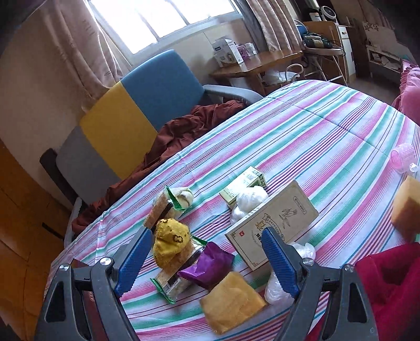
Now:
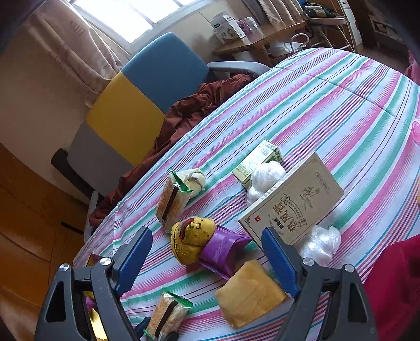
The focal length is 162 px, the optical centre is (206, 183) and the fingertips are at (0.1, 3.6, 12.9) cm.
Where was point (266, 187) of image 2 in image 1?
[249, 208]
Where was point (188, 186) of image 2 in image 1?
[179, 203]
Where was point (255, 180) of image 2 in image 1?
[240, 201]
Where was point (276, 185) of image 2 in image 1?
[258, 206]
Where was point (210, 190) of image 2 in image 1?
[197, 208]
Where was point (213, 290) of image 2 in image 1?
[196, 299]
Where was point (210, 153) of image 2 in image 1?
[199, 174]
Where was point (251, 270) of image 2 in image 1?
[235, 279]
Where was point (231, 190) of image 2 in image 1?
[217, 209]
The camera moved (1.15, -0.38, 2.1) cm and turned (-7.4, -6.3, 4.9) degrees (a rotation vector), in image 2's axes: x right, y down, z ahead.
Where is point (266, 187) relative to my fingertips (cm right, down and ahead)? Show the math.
Same point in image 1: (249, 208)
Lens distortion: small
With the camera's turn undone = (249, 208) rotated by (7.4, 6.3, -4.9) degrees = (269, 183)
Parallax in y = 183 - 187 = -4 px, too small to triangulate
Estimated depth ≈ 17.8 cm
Right of the camera ≈ 6.9 cm
Down from the camera ≈ 0.5 cm
From the fingertips = (right, down, depth) - fingertips = (6.9, 0.5, 17.8) - (0.1, 3.6, 12.9) = (6.8, -3.1, 4.9) cm
Between the fingers? no
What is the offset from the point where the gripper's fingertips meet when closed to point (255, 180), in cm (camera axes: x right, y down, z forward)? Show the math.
Same point in image 1: (240, 201)
Lens distortion: small
With the camera's turn undone = (240, 201) rotated by (7.4, 6.3, -4.9) degrees = (259, 176)
Parallax in x = 259 - 255 = 4 px, too small to triangulate
Estimated depth ≈ 18.5 cm
Right of the camera ≈ 5.8 cm
Down from the camera ≈ -0.3 cm
From the fingertips = (right, down, depth) - fingertips = (5.8, -0.3, 18.5) - (0.1, 3.6, 12.9) = (5.7, -3.9, 5.6) cm
Between the fingers? no
